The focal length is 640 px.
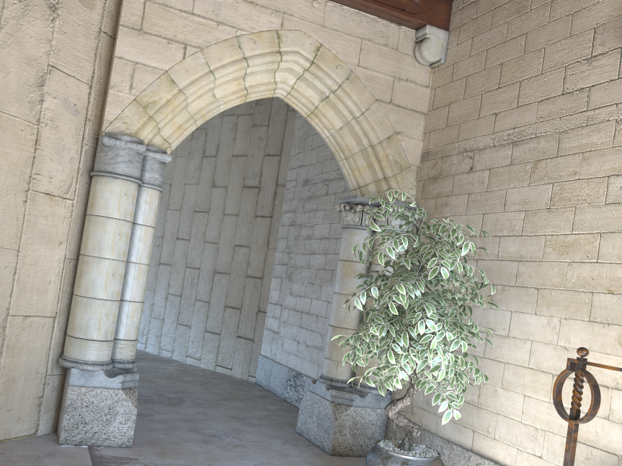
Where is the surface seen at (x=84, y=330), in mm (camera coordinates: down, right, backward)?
(548, -1265, -3512)

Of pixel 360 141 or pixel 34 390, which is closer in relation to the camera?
pixel 34 390

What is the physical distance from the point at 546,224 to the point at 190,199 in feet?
16.8

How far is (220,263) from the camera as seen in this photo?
23.7 feet

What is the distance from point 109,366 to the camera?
3591 mm

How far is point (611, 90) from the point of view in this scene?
10.2ft

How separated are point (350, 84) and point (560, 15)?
1339 mm

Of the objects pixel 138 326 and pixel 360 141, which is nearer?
pixel 138 326

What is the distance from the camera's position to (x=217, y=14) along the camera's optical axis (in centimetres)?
392

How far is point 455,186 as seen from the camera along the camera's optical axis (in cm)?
408

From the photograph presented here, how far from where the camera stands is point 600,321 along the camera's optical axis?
115 inches

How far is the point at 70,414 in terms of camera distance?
346 centimetres

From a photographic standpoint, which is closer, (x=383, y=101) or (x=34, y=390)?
(x=34, y=390)

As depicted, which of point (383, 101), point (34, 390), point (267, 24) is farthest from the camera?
point (383, 101)

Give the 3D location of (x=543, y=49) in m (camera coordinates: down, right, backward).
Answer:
(-1.00, 1.27, -3.58)

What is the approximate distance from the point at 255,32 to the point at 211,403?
2.94 meters

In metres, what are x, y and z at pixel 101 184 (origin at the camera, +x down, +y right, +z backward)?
(-0.28, -1.18, -3.59)

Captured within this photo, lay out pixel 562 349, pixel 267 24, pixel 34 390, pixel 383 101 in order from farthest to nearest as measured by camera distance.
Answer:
pixel 383 101 → pixel 267 24 → pixel 34 390 → pixel 562 349

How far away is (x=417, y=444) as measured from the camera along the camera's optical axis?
11.0 ft

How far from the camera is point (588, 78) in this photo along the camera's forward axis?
324 centimetres

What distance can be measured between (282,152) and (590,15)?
400 cm

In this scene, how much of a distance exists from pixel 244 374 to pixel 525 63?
172 inches

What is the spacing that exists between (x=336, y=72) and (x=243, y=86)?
0.62m
